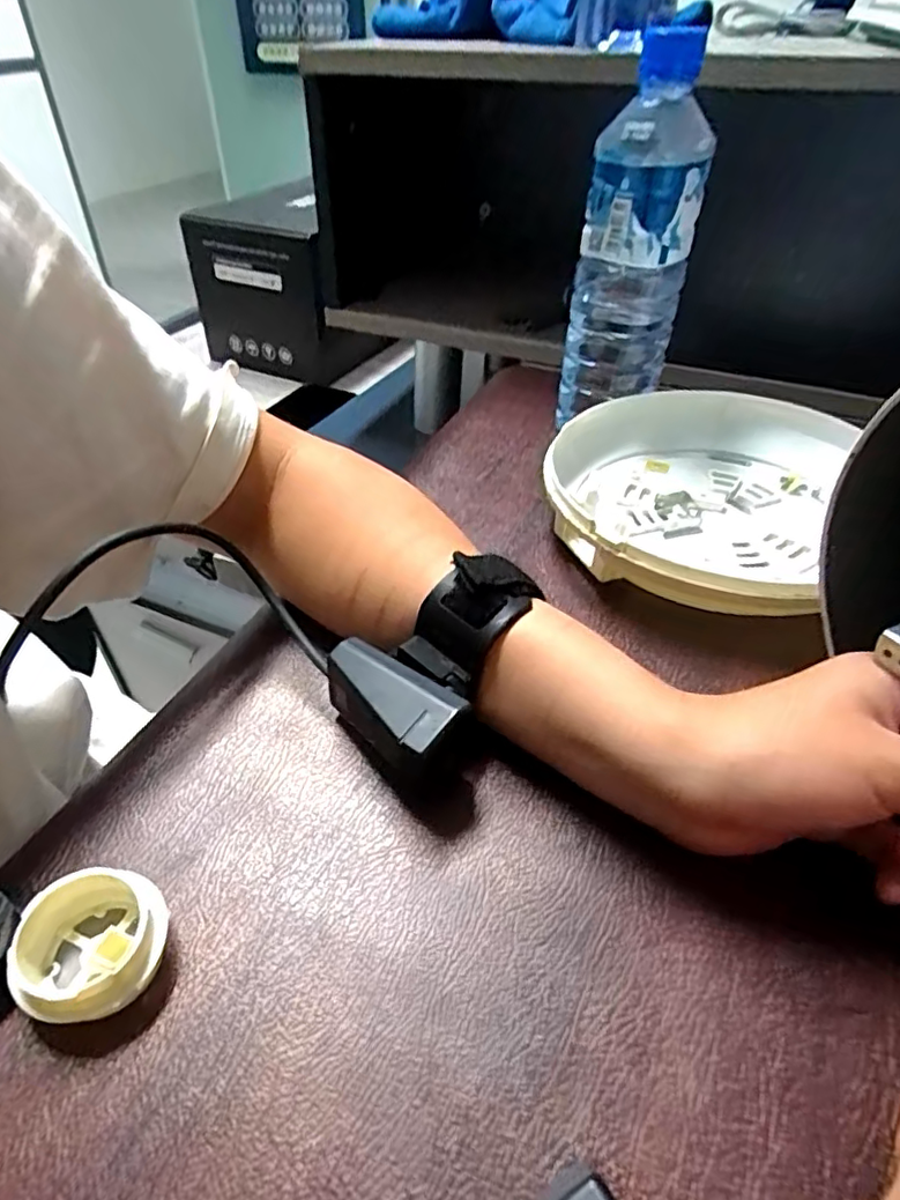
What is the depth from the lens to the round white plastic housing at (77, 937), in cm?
21.6
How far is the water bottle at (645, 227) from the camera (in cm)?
40.3
